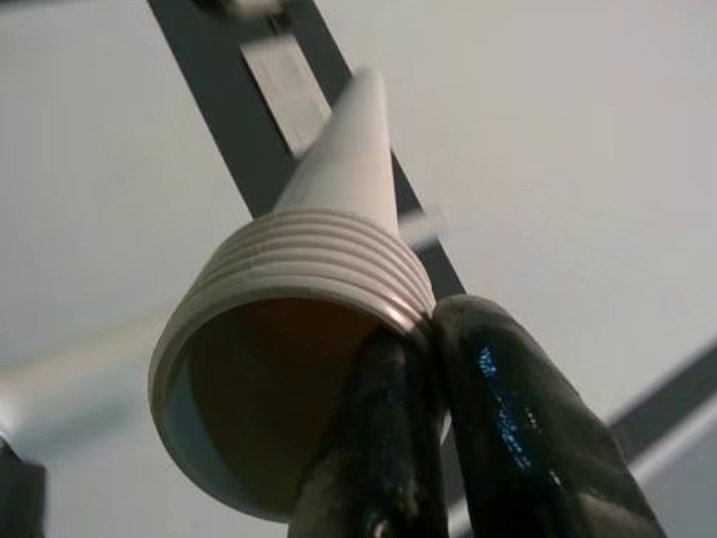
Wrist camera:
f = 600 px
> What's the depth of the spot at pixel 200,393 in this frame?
102 millimeters
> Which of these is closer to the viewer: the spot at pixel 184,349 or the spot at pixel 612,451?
the spot at pixel 612,451
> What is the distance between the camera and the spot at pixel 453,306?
85 millimeters
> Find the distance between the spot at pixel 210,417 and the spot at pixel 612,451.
66 millimeters
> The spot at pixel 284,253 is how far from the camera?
89 millimeters
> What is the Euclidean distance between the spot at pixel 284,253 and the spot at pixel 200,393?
31 millimeters
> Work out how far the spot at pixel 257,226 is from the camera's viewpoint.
97 millimeters
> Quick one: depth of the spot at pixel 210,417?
102 millimeters
